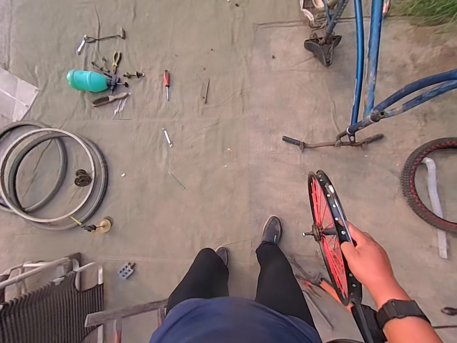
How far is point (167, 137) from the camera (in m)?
1.278
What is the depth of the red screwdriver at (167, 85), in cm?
129.7
